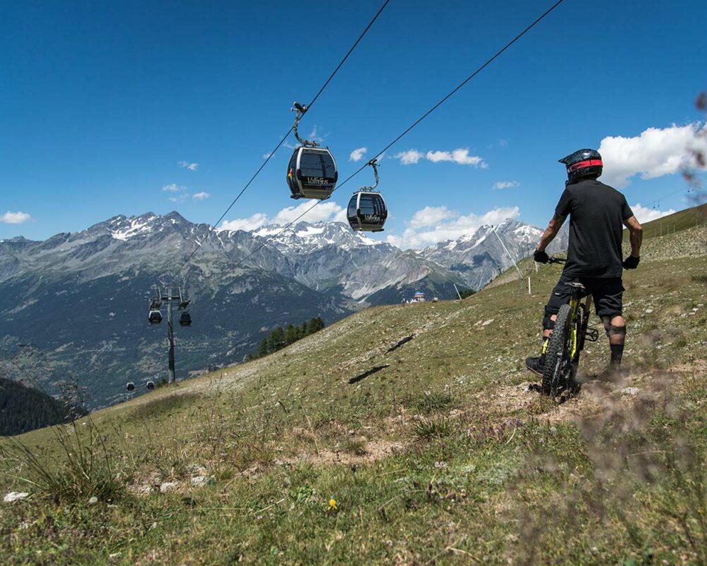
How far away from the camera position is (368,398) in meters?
12.6

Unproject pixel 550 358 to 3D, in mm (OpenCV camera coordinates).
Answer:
(3055, 1168, 7219)

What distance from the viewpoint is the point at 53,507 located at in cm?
521

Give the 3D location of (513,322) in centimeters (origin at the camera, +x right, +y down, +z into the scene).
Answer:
(743, 186, 2170)

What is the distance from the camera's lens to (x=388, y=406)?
9860 millimetres

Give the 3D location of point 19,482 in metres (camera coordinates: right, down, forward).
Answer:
(-4.64, 2.77, 6.45)

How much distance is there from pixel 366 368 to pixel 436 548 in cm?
2092

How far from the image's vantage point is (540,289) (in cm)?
4048

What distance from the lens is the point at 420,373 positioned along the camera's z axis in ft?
58.4

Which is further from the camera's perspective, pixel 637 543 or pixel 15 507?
pixel 15 507

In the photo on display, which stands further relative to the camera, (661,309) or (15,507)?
(661,309)

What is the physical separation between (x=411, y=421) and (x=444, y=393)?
2766 mm

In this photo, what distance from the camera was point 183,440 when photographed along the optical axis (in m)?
9.20

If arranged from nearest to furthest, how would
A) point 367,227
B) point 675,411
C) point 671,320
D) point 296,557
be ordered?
point 296,557 → point 675,411 → point 671,320 → point 367,227

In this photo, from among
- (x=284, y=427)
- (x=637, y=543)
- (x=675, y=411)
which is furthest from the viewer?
(x=284, y=427)

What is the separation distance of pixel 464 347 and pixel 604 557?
17.3m

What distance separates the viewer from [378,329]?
37.8 m

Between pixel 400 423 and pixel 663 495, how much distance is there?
15.2 ft

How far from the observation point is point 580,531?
3.59 metres

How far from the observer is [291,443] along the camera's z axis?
7654mm

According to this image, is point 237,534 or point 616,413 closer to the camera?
point 616,413

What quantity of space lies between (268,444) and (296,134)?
1898cm

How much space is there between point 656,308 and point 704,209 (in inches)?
583
